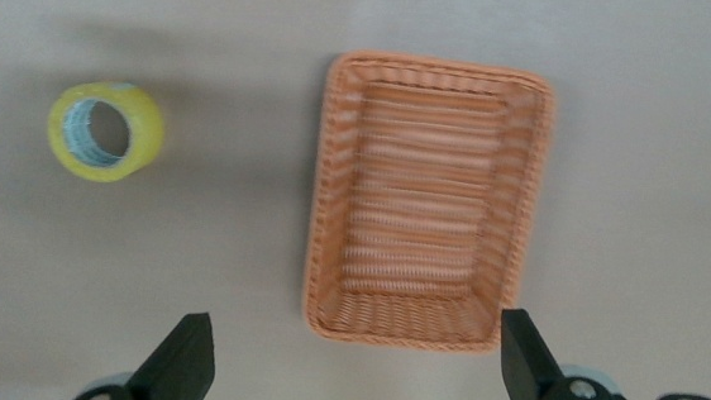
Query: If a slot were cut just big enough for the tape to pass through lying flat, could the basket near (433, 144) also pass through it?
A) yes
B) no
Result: B
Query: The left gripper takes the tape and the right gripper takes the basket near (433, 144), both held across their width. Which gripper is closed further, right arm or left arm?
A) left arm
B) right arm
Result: A
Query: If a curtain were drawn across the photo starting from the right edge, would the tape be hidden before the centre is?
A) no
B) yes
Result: A
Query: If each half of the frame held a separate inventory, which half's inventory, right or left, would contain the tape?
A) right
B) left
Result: B
